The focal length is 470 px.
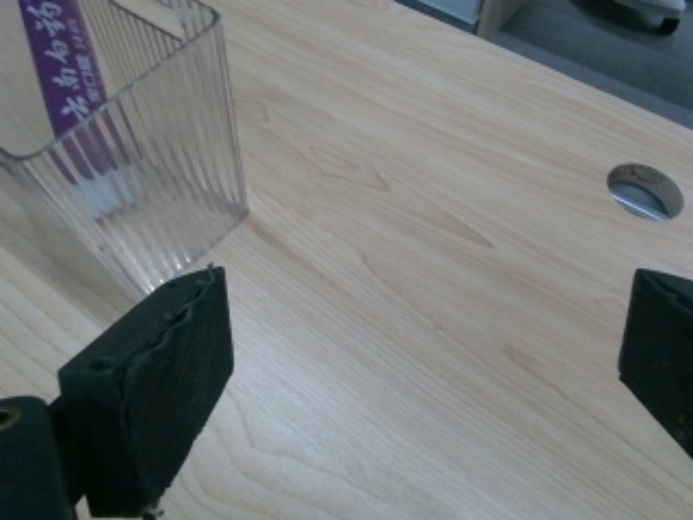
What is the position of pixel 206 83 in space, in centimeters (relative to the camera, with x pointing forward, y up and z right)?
(19.4, 7.1, -5.6)

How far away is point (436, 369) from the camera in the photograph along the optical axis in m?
0.227

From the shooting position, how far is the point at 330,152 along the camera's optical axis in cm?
30.7

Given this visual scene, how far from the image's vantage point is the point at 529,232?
0.274 meters

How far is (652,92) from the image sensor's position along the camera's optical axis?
1288mm

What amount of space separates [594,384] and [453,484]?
8.7 centimetres

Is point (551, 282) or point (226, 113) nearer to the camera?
point (226, 113)

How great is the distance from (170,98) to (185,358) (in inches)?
5.37

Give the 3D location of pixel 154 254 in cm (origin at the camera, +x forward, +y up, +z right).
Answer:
(23.0, 0.3, -9.0)

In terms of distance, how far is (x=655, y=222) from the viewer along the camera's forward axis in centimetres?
27.9

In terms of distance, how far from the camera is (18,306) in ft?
0.807

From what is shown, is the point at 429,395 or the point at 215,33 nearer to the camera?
the point at 215,33

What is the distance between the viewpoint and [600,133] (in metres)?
0.323

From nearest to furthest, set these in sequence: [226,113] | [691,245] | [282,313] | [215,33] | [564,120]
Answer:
[215,33] < [226,113] < [282,313] < [691,245] < [564,120]

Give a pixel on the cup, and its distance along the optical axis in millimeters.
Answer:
(131,185), 193 millimeters

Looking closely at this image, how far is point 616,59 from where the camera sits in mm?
1373

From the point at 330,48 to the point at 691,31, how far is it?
1709 mm
